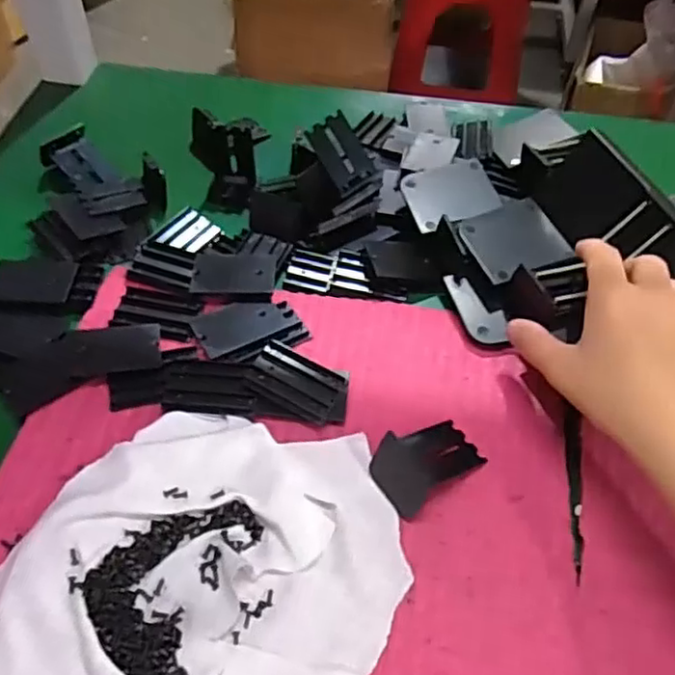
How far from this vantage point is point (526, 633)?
0.33 meters

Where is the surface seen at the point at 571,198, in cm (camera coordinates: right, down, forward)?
(16.3, -9.7, 46.4)

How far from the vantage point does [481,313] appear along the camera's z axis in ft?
1.44

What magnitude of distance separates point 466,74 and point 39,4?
1868 millimetres

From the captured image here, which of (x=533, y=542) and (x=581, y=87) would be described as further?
(x=581, y=87)

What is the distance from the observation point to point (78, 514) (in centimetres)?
35.2

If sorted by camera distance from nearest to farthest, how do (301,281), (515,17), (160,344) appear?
(160,344), (301,281), (515,17)

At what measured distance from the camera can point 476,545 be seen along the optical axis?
35.6 cm

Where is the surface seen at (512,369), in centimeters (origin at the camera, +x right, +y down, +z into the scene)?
(11.1, 2.0, 42.4)

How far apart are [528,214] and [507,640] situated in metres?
0.28

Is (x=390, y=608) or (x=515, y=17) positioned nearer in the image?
(x=390, y=608)

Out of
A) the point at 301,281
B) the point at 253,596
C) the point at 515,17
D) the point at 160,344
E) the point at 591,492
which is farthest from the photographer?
the point at 515,17

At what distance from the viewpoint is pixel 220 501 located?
1.195 feet

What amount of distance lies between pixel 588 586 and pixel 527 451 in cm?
7.8

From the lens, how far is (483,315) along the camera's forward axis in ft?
1.44

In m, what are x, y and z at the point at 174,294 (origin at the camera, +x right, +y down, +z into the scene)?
(-0.108, -0.028, 0.446)

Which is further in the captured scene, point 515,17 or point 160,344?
point 515,17

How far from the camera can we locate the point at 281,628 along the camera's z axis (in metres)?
0.33

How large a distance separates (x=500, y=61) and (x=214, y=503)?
1.56 meters

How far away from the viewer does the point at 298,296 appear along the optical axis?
1.498 feet

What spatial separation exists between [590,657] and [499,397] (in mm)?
148

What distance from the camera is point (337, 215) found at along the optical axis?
489mm
